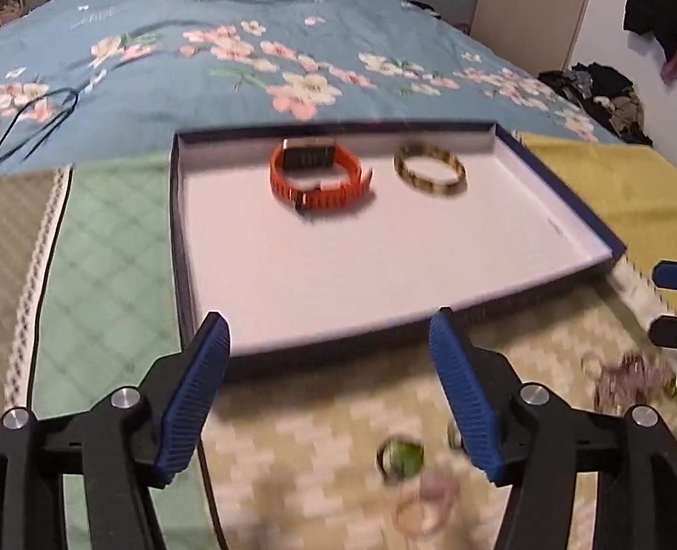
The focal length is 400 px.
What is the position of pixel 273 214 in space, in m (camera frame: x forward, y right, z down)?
(0.259, -0.043, -0.039)

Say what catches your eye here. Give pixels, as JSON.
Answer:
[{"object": "tortoiseshell bangle", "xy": [431, 179]}, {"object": "shallow dark-rimmed tray", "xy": [188, 264]}, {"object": "pink band", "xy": [423, 506]}, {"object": "orange watch band", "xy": [318, 182]}]

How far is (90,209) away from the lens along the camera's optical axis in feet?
0.776

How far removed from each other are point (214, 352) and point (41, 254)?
186 mm

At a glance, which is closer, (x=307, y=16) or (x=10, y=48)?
(x=10, y=48)

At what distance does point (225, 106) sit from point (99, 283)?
33.9cm

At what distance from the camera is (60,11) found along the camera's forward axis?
86.7 centimetres

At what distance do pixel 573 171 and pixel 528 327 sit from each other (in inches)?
9.72

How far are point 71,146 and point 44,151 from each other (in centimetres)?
4.8

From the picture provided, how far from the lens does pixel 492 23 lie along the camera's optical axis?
80.95 inches

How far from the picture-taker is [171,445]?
0.225 feet

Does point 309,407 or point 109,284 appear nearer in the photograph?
point 309,407

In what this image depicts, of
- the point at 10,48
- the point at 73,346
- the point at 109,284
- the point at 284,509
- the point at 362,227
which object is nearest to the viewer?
the point at 284,509

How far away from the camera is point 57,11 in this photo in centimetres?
87.2

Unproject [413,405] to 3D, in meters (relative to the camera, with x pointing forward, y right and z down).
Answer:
(0.185, 0.036, 0.064)

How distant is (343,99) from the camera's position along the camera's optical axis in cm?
55.1

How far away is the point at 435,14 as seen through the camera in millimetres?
1979

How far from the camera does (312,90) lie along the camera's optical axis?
54.6 cm
